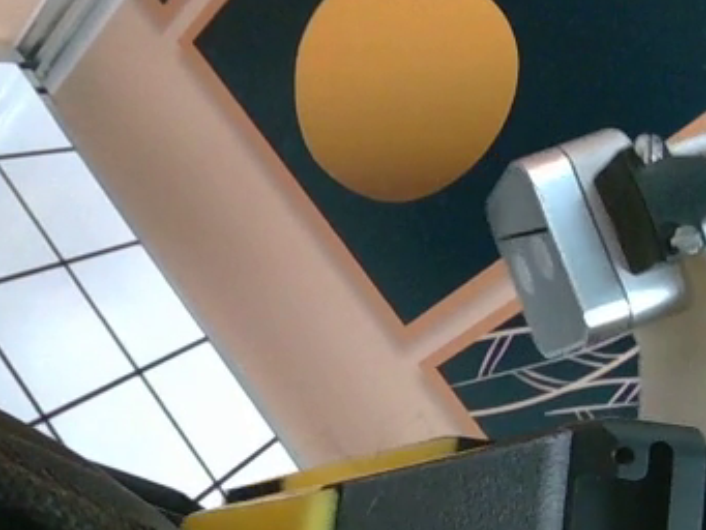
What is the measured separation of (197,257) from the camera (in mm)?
740

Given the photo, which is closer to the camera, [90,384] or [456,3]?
[90,384]

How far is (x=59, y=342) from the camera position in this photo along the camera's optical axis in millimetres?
541

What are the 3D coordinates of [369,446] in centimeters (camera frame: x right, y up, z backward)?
(1.4, -16.0, -72.4)

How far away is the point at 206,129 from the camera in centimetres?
73.0

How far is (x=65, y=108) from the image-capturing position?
0.78m

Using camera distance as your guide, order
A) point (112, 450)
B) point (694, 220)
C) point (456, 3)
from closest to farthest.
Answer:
1. point (694, 220)
2. point (112, 450)
3. point (456, 3)

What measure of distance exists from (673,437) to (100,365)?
1.588 feet

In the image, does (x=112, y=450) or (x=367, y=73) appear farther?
(x=367, y=73)

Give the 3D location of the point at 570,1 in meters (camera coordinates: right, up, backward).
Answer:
(0.145, 0.178, -0.604)

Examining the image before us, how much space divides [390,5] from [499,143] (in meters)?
0.14

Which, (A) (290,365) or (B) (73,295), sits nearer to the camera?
(B) (73,295)

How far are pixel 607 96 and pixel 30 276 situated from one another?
0.42m

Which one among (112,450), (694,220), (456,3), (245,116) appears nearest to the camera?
(694,220)

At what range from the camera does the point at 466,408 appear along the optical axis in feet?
2.25

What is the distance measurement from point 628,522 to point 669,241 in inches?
2.33

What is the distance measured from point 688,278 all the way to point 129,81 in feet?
2.17

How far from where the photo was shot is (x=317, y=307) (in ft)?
2.36

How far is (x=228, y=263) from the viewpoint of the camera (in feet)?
2.43

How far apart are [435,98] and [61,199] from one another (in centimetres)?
30.2

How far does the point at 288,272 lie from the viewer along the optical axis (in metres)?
0.72

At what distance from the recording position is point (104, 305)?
1.964ft

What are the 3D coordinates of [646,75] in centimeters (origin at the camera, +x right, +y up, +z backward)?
(19.3, 12.5, -59.5)
